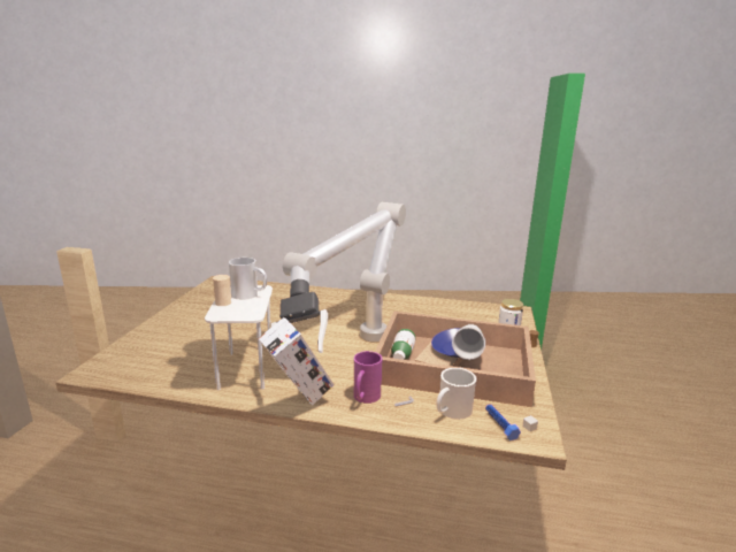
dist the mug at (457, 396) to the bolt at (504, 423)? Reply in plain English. The straight-line distance between the mug at (457, 396) and the bolt at (504, 423) is 11.7 cm.
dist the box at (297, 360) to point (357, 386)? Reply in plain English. The straight-line distance between the box at (297, 360) and point (357, 386) is 17.3 cm.
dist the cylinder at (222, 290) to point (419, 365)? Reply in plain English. The straight-line distance between the cylinder at (222, 290) and point (419, 365) is 52.1 cm.
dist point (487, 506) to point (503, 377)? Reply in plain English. The straight-line distance between point (487, 506) and point (503, 377) is 92.4 cm.
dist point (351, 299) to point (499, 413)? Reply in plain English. The straight-line distance between point (351, 299) and point (499, 413) is 79.1 cm.
